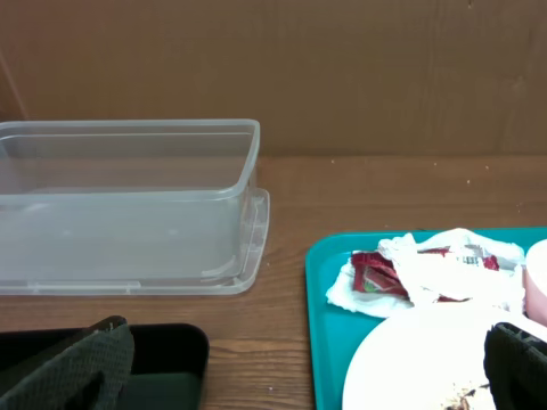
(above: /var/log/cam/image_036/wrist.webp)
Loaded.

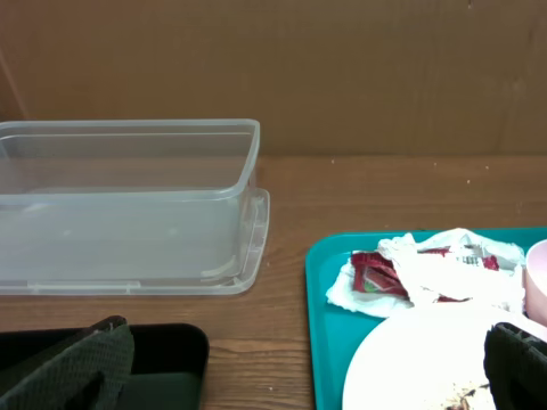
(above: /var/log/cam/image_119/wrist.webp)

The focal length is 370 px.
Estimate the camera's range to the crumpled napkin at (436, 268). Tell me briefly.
30.7 cm from the camera.
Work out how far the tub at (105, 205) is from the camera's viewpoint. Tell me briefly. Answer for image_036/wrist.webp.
Maybe 31.4 cm.
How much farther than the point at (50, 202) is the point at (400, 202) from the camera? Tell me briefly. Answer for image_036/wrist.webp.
Approximately 15.9 cm.
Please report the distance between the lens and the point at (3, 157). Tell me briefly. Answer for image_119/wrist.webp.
Around 47.4 cm.
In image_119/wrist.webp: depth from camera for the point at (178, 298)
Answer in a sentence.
It's 34.5 cm away.
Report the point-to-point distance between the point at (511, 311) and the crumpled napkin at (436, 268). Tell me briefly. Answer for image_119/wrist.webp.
Somewhere around 6.5 cm.
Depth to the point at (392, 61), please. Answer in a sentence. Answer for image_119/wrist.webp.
The point at (392, 61) sits about 52.8 cm away.
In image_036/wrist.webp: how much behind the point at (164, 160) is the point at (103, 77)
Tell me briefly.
10.4 cm behind.
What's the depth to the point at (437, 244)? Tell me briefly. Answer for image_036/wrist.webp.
34.1 cm, roughly.
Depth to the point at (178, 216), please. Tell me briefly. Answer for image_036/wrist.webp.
Maybe 32.1 cm.
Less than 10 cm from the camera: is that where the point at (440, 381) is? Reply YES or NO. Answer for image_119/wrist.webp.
NO
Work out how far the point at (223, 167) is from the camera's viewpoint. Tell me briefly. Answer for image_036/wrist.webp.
Around 47.1 cm.
